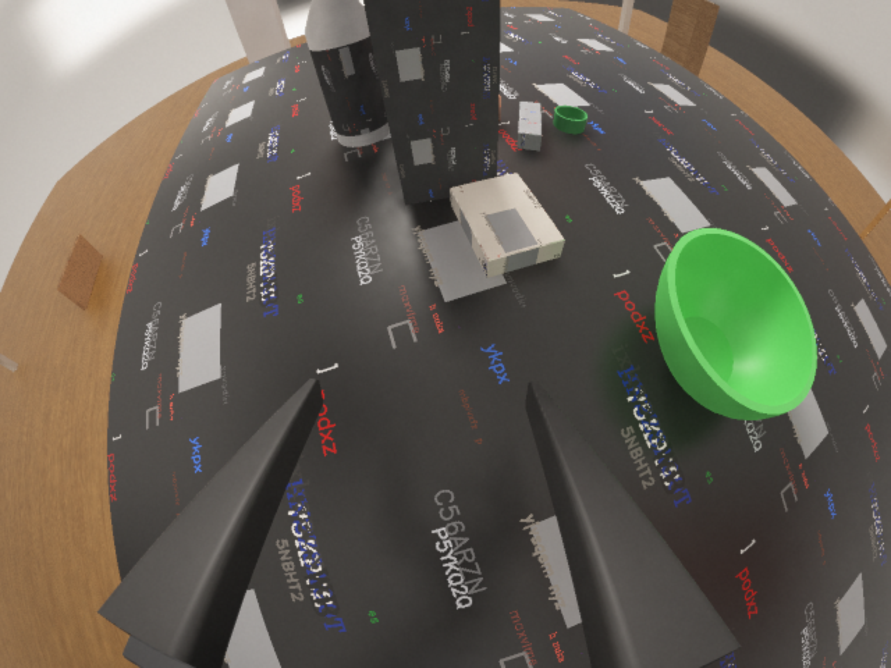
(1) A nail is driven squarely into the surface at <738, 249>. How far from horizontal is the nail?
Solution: Roughly 5 degrees.
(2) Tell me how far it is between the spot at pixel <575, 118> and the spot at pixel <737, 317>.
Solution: Roughly 28.1 cm.
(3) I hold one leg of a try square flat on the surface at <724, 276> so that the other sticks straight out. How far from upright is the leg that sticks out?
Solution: Roughly 64 degrees.
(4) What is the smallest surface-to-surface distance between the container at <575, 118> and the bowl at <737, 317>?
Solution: Roughly 20.7 cm.
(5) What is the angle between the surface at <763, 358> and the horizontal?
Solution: Roughly 55 degrees.
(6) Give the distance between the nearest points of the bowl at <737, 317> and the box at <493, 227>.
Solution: Roughly 7.3 cm.
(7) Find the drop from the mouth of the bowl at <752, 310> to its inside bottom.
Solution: Roughly 6.1 cm.
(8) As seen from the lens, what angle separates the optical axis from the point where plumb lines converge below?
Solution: Roughly 27 degrees.
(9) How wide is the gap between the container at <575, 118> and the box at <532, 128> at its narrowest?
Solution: Roughly 1.6 cm.
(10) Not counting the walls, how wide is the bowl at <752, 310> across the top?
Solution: Roughly 11.8 cm.
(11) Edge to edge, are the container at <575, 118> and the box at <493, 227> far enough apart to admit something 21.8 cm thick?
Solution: No.
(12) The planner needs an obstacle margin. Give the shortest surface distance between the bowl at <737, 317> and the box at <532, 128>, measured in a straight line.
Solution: Roughly 18.2 cm.
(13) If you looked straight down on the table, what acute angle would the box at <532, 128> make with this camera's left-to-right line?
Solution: Roughly 80 degrees.
